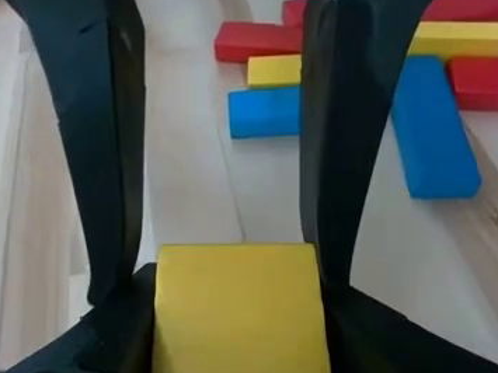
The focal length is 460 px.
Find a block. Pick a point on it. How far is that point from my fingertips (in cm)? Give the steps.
Where the fingertips would meet: pixel (231, 286), depth ~ 11.0 cm
Block: pixel (237, 327), depth ~ 7.8 cm
Forward = object depth - fingertip depth = 7.8 - 11.0 = -3.2 cm
Right of the fingertips ~ -0.2 cm
Down from the fingertips ~ 0.2 cm
Distance = sqrt(forward**2 + right**2 + down**2) = sqrt((-3.2)**2 + (-0.2)**2 + 0.2**2) = 3.2 cm
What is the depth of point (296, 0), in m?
0.311
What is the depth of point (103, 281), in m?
0.085
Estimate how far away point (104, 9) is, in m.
0.078
